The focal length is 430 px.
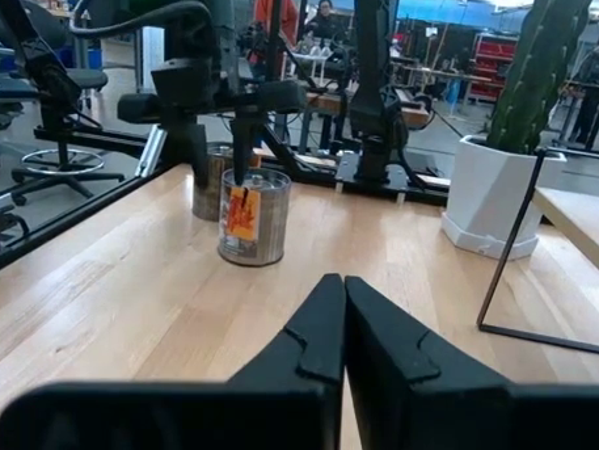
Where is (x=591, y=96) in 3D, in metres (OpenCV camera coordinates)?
(2.595, -1.139, 3.679)

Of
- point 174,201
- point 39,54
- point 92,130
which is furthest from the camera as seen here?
point 92,130

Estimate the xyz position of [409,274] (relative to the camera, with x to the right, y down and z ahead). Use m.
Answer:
(0.129, 0.058, 0.494)

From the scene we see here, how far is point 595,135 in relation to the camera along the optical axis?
3.737m

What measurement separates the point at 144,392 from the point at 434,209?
2.381 feet

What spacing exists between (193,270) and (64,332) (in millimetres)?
137

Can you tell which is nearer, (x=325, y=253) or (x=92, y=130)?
(x=325, y=253)

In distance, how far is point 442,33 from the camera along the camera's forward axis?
337.8 centimetres

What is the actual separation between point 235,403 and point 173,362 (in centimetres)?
31.5

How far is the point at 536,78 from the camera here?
50.4 cm

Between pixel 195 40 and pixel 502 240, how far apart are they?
0.443 metres

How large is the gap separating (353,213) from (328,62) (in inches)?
71.36

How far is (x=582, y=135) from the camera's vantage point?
380.3 cm

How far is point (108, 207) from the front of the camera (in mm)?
571

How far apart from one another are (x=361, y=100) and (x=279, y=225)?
1.023 feet

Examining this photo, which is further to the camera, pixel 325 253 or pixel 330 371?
pixel 325 253

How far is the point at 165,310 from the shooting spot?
0.381m

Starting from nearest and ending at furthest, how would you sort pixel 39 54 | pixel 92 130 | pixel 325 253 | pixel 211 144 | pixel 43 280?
pixel 43 280
pixel 325 253
pixel 211 144
pixel 39 54
pixel 92 130

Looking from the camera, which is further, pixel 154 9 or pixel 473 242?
pixel 473 242

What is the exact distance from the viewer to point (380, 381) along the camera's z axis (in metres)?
0.071

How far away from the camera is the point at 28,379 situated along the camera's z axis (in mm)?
292

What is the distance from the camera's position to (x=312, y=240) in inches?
21.60

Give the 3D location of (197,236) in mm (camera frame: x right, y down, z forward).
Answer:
(-124, 14, 519)
